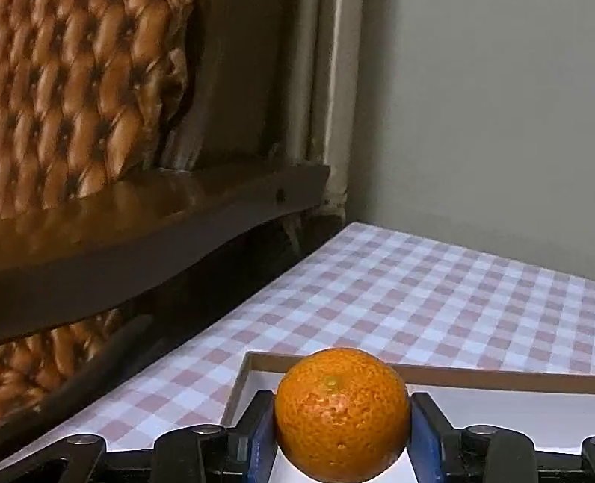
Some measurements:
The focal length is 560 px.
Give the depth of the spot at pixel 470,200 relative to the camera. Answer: Somewhere near 55.7cm.
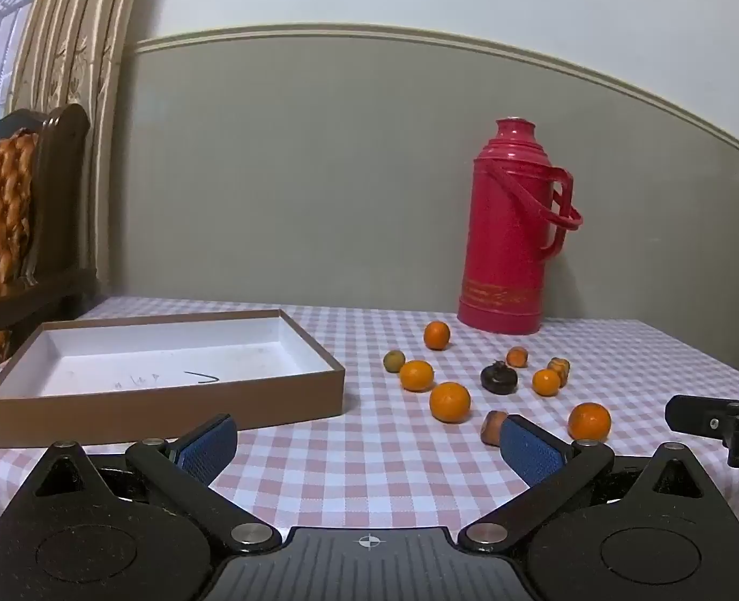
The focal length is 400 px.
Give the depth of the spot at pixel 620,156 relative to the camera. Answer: Somewhere near 72.5cm.
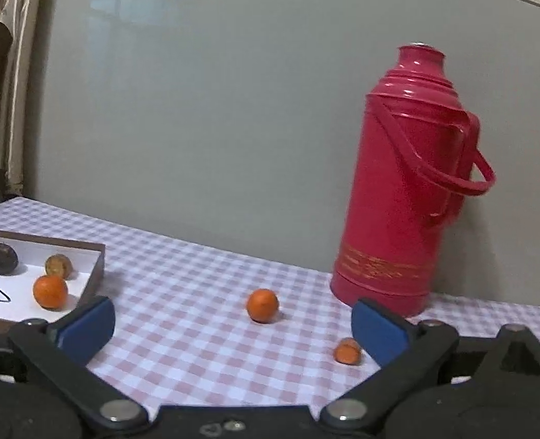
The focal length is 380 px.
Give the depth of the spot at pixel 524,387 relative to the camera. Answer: Somewhere near 5.8cm.
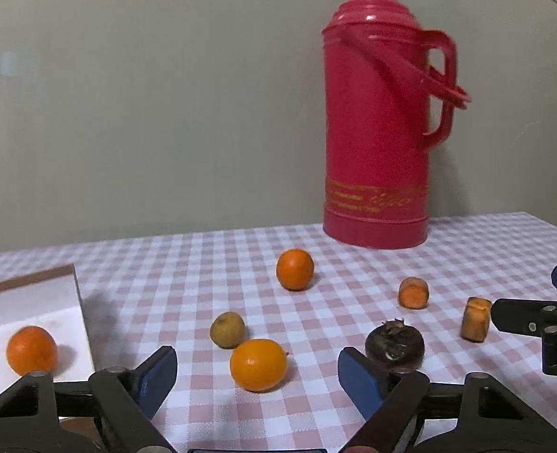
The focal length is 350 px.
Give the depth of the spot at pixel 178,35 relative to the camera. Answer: Somewhere near 45.8cm.
